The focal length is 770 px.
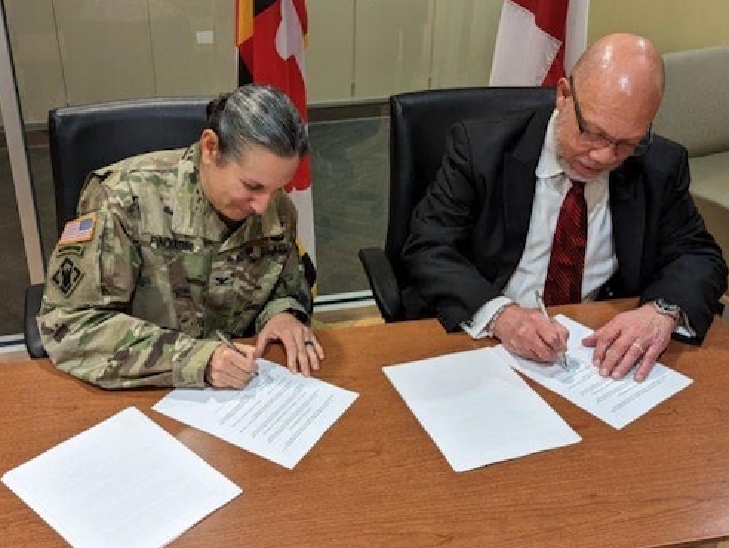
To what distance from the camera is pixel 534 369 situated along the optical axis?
1.38 meters

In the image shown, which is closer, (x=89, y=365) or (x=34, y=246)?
(x=89, y=365)

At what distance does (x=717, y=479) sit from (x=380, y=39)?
228 centimetres

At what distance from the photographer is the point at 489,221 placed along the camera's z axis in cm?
170

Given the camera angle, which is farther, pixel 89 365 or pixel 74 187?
pixel 74 187

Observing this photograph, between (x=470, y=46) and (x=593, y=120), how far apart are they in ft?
5.61

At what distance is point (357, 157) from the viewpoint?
3.33 meters

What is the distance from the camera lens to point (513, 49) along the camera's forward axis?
2549 mm

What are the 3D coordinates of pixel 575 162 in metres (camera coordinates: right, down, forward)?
(0.42, -0.23, 1.57)

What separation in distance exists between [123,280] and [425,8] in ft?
6.74

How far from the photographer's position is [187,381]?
49.4 inches

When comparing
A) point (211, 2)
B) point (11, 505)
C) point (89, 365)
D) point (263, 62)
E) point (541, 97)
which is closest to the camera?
point (11, 505)

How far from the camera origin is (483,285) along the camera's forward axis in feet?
5.07

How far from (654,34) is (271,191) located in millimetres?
2468

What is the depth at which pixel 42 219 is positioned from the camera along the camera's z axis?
2.62m

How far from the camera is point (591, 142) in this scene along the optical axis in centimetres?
148

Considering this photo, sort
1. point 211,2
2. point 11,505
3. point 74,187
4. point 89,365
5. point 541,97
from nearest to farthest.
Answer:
1. point 11,505
2. point 89,365
3. point 74,187
4. point 541,97
5. point 211,2

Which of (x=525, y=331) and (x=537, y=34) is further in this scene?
(x=537, y=34)

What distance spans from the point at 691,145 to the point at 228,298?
230cm

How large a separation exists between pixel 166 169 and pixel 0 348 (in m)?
1.60

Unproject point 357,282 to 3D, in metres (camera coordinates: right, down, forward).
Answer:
(-0.03, 0.03, 3.07)

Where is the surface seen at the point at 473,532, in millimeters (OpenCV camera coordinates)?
(141, 339, 1041)

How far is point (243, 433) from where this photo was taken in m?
1.18
